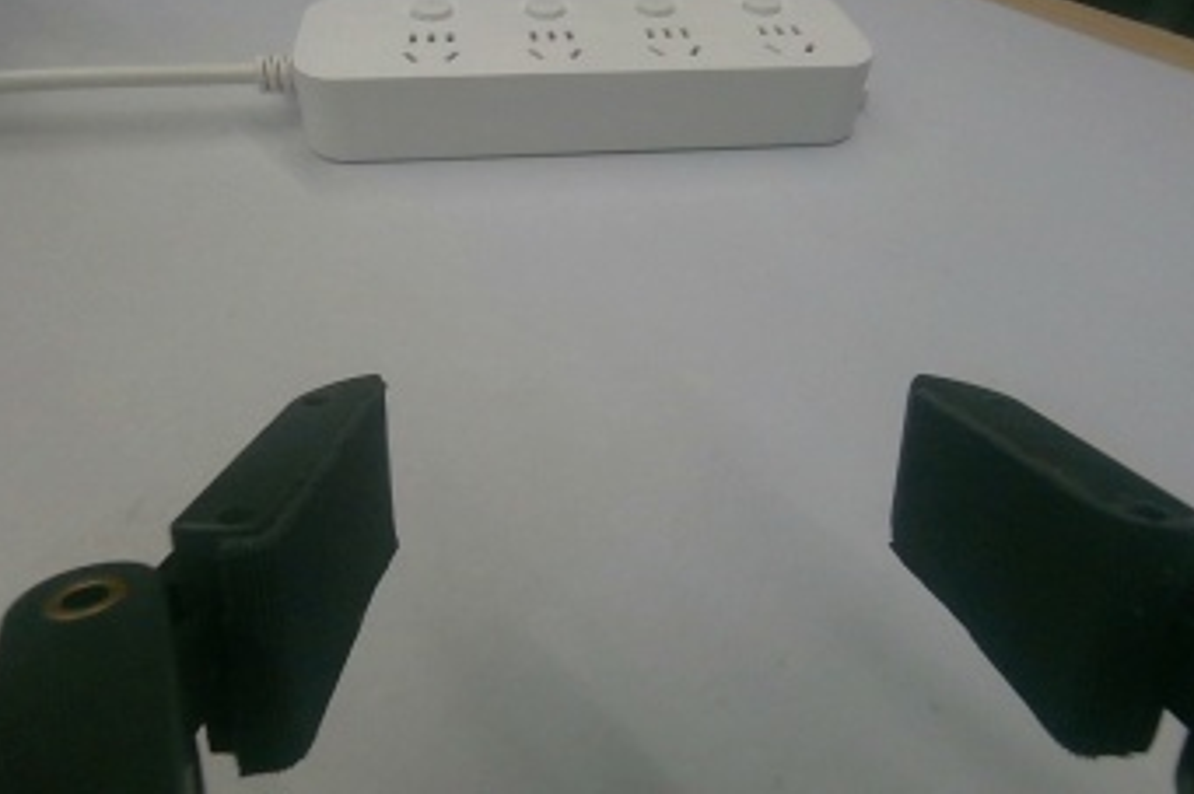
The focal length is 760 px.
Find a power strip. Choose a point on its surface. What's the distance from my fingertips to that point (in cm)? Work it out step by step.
Where the fingertips would meet: pixel (619, 418), depth ≈ 11.2 cm
Power strip: pixel (547, 71), depth ≈ 25.0 cm
Forward = object depth - fingertip depth = 25.0 - 11.2 = 13.8 cm
Right of the fingertips ≈ -1.2 cm
Down from the fingertips ≈ -10.6 cm
Straight-line distance = √(forward² + right² + down²) = √(13.8² + (-1.2)² + (-10.6)²) = 17.4 cm
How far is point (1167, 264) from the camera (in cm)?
24.8
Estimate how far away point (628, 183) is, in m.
0.265
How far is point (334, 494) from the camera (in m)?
0.078
